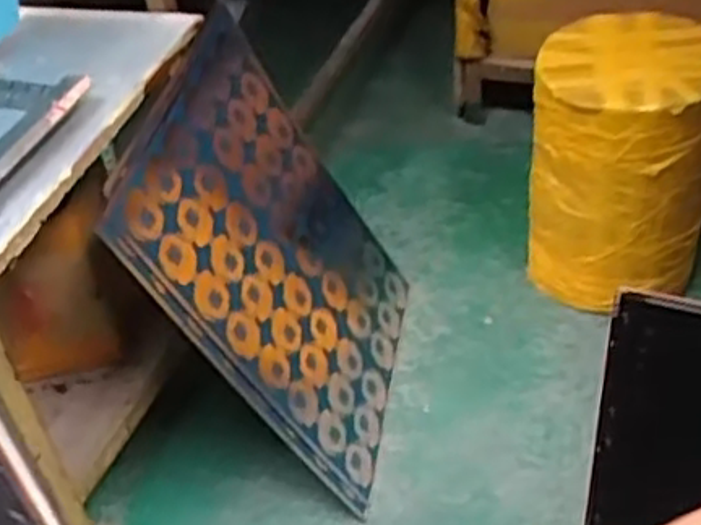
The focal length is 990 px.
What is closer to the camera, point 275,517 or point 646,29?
point 275,517

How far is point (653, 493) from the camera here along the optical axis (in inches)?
29.26

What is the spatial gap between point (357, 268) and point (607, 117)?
0.36m

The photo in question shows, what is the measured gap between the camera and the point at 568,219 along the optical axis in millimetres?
1338

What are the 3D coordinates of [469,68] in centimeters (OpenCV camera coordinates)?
(21.4, -35.0, 180.7)

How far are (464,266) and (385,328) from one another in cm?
20.3

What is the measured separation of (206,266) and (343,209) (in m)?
0.32

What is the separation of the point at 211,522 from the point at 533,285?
595mm

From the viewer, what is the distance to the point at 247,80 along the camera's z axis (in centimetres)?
118.2

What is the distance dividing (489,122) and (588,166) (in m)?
0.60

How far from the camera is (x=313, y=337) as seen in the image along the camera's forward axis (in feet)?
3.90

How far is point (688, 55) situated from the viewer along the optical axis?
1.29 metres

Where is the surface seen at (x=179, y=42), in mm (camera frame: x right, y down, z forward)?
(-185, -238, 1066)

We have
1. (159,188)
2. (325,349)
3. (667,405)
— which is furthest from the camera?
(325,349)

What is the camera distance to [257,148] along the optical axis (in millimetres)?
1167

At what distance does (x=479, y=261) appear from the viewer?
1.49 m

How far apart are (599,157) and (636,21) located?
212 millimetres

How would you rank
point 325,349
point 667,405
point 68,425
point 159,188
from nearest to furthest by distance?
point 667,405, point 159,188, point 68,425, point 325,349

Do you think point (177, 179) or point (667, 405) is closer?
point (667, 405)

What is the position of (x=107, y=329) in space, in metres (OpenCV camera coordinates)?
(-0.277, 0.077, 1.121)

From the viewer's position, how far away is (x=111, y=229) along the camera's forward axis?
0.91 metres

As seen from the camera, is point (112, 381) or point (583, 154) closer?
point (112, 381)

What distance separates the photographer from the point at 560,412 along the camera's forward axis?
1279 mm
